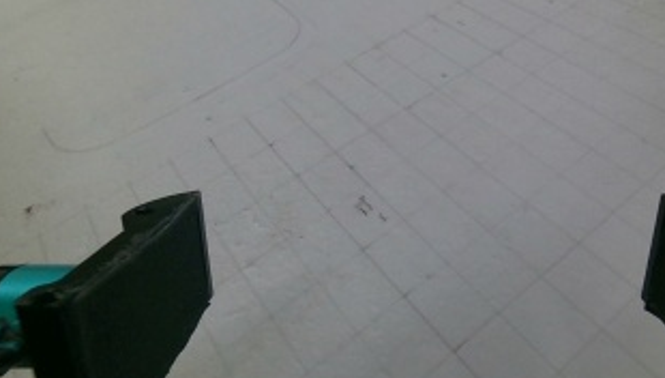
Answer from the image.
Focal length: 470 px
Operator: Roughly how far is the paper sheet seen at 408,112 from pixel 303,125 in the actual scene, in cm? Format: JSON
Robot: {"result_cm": 4.8}
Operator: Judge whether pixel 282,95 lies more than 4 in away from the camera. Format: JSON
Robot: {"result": true}
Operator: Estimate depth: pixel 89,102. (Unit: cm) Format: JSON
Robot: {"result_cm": 25.6}
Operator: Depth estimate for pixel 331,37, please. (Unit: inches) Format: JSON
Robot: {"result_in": 10.1}
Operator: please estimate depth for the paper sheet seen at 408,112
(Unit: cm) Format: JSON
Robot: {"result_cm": 20.9}
